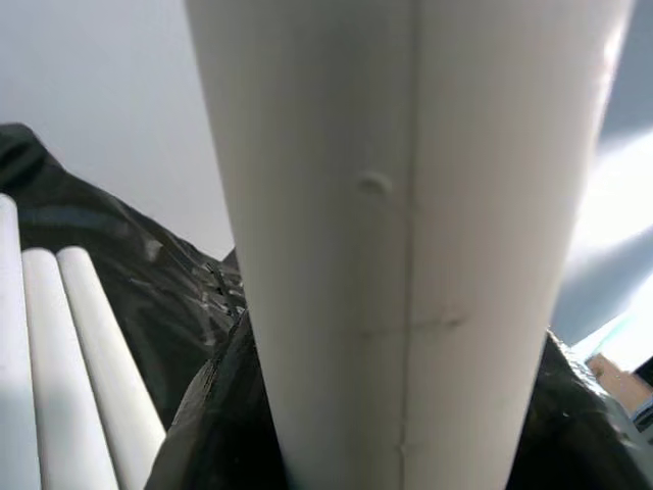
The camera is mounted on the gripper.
camera-to-spot at pixel (457, 62) distance: 4.2 centimeters
the spot at pixel (102, 449) farther than the spot at pixel (445, 350) by: 16.5 centimeters
camera-to-leg located at (408, 204) distance: 4.8 centimeters
